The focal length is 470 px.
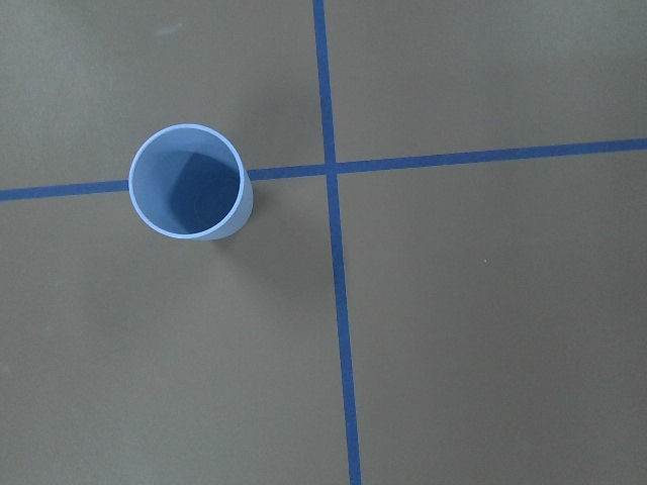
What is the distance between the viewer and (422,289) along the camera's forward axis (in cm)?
41.9

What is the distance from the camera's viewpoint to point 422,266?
1.378 ft

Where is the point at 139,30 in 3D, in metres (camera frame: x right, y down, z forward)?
(-0.172, -0.199, 0.436)

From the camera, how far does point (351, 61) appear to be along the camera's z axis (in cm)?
43.2

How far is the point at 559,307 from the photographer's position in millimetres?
416

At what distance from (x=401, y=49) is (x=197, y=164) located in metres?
0.213

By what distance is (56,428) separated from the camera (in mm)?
416

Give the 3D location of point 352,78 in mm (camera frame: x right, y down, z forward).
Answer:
(26, -153, 431)

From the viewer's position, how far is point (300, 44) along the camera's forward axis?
1.421ft

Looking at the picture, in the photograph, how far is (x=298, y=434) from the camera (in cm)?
41.3

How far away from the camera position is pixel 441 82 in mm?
429

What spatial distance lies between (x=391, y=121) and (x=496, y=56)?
114 millimetres

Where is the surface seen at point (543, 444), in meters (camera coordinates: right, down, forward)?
(0.192, 0.174, 0.410)

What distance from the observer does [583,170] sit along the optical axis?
423 mm

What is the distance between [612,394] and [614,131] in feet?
0.770

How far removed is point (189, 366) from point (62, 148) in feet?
0.759

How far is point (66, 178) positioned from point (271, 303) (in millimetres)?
220

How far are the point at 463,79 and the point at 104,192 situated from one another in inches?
13.50
